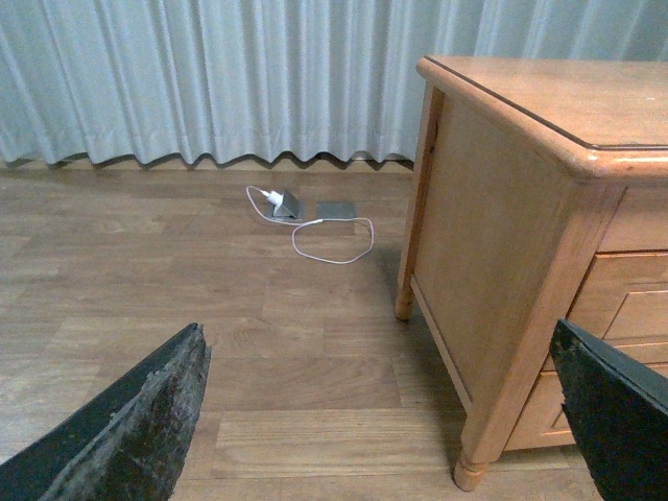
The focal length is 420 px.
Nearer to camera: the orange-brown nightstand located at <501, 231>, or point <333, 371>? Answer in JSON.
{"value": "orange-brown nightstand located at <501, 231>"}
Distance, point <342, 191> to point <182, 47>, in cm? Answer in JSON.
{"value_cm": 74.8}
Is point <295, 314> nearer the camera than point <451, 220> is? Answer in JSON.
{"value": false}
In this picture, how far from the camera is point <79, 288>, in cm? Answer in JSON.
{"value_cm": 101.1}
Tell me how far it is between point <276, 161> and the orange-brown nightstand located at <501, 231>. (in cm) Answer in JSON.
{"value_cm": 140.1}
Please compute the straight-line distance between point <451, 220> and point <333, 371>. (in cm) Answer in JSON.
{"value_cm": 38.2}
